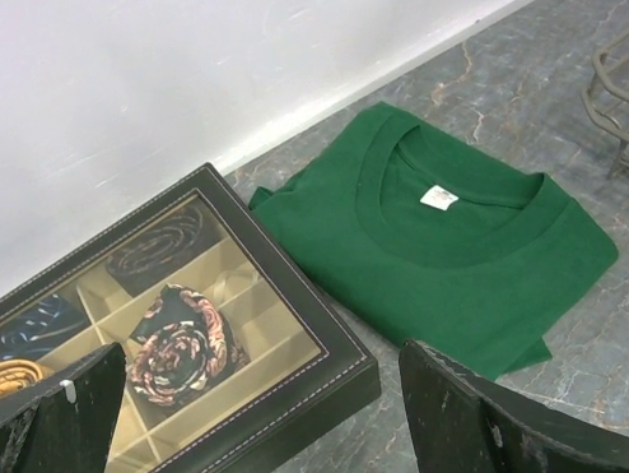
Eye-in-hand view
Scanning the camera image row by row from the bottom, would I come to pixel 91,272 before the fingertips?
No.
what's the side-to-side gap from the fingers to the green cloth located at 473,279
I'd say 16.9 centimetres to the right.
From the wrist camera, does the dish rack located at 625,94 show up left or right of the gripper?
Right, that's it.
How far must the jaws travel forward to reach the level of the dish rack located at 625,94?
31.4 centimetres along the approach axis.
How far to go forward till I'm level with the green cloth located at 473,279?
Estimated 18.3 centimetres.
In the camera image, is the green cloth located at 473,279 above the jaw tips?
Yes.
